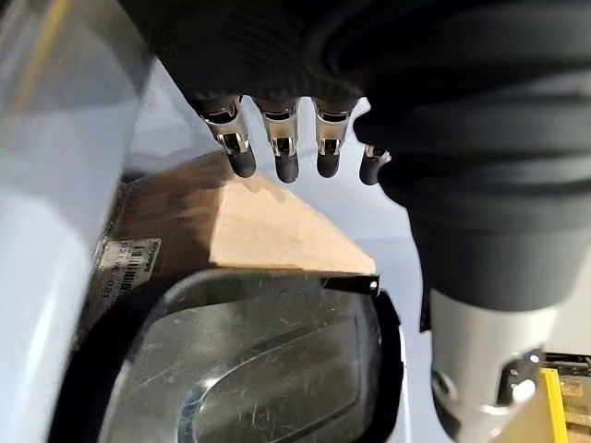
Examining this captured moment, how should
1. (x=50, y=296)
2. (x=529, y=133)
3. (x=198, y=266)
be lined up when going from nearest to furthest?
(x=529, y=133) < (x=50, y=296) < (x=198, y=266)

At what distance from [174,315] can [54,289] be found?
0.217 feet

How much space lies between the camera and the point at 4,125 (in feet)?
0.199

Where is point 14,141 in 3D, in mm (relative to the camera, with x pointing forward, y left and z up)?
(62, 62, 21)

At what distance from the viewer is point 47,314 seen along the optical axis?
2.03 inches

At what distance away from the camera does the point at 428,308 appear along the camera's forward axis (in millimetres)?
67

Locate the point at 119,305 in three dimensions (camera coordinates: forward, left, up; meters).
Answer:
(0.122, 0.077, -0.028)

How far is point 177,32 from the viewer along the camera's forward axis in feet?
0.211

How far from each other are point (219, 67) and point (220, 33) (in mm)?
10

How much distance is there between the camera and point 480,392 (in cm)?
6.2

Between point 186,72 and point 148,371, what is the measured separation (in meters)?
0.123

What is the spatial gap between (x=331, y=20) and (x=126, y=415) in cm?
15.5

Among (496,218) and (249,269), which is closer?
(496,218)

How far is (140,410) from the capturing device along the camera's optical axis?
127mm

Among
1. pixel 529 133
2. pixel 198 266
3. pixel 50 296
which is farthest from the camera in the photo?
pixel 198 266

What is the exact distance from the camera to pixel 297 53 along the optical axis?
0.210ft

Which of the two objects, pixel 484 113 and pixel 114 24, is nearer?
pixel 484 113

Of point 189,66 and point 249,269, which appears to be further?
point 249,269

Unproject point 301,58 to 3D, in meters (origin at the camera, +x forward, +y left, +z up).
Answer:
(0.065, 0.000, 0.040)

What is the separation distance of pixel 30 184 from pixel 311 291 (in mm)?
158

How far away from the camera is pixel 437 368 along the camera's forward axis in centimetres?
6.8

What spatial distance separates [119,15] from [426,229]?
0.325 ft

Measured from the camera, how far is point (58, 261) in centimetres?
7.3
